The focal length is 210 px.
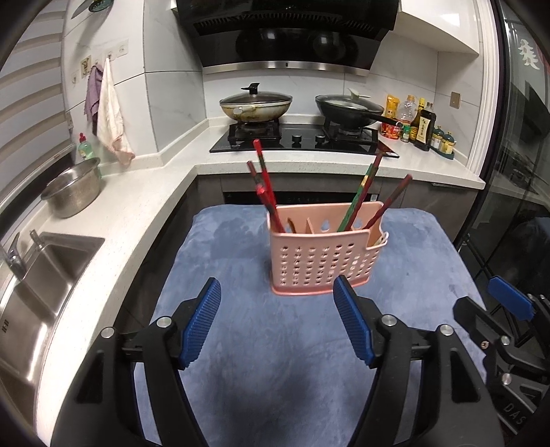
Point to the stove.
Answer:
[303, 137]

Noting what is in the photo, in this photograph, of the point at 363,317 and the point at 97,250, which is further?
the point at 97,250

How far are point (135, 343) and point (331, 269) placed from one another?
292 millimetres

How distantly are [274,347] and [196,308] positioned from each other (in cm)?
25.0

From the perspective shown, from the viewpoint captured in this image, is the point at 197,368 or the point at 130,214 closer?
the point at 197,368

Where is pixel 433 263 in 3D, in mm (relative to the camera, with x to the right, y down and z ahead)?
(369, 95, 385)

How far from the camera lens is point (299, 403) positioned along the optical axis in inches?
8.28

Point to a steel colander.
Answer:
(72, 189)

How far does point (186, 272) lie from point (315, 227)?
0.267 metres

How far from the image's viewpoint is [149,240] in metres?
0.412

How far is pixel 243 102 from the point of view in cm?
72.4

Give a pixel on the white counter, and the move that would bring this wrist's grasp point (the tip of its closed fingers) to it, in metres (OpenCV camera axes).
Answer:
(137, 206), offset (-0.365, -0.078, 0.343)

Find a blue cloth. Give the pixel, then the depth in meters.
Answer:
(275, 343), 0.287 meters

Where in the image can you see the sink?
(41, 275)

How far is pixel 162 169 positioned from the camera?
648 mm

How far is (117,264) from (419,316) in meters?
0.580

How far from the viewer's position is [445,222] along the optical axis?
81.7 cm

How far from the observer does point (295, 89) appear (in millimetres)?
989

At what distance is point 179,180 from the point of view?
0.575m

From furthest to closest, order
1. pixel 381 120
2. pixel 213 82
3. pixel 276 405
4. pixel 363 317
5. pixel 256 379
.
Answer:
pixel 213 82 → pixel 381 120 → pixel 256 379 → pixel 276 405 → pixel 363 317

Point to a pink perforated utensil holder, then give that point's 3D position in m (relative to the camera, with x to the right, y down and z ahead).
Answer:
(325, 261), at (0.073, 0.055, 0.301)

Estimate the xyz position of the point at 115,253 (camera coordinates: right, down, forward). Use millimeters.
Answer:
(-328, 63, 341)

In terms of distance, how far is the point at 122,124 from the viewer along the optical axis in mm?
541
